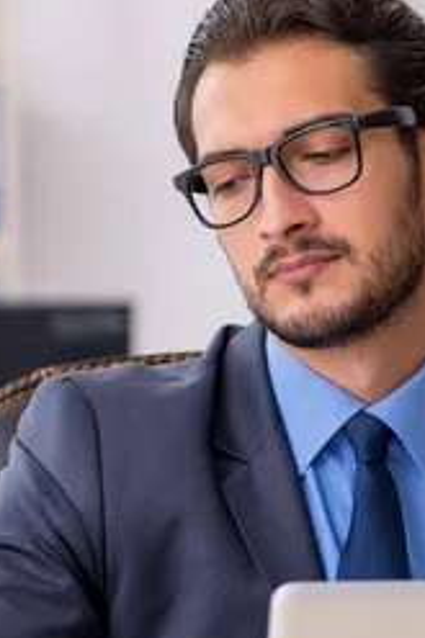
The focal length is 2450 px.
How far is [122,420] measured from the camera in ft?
6.42

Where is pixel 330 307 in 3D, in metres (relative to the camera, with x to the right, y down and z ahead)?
(0.09, -0.01, 1.92)

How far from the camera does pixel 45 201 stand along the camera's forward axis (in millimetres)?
5962

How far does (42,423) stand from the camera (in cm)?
197

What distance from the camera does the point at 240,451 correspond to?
6.39ft

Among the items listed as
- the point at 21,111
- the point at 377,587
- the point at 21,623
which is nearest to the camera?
the point at 377,587

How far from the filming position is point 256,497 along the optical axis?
1919 millimetres

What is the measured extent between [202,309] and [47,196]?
0.47 metres

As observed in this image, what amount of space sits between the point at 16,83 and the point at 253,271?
13.0 feet

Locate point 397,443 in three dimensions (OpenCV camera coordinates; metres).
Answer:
(0.15, 0.10, 1.96)

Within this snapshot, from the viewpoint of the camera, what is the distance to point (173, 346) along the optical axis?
19.6 ft

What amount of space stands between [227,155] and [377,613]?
0.63 meters

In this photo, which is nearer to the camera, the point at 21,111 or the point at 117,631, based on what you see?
the point at 117,631

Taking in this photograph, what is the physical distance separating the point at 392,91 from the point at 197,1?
4.00 meters

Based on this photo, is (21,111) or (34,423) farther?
(21,111)

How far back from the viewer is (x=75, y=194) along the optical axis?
235 inches

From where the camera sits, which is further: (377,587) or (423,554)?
(423,554)

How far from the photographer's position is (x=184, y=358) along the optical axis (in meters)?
2.19

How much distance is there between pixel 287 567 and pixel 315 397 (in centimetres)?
15

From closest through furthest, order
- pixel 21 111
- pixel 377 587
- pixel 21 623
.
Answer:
pixel 377 587 < pixel 21 623 < pixel 21 111

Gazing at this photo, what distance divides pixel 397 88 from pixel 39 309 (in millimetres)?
2003

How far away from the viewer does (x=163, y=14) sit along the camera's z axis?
5.93 meters

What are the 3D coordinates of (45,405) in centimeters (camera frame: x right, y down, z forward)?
(-13, 7, 198)
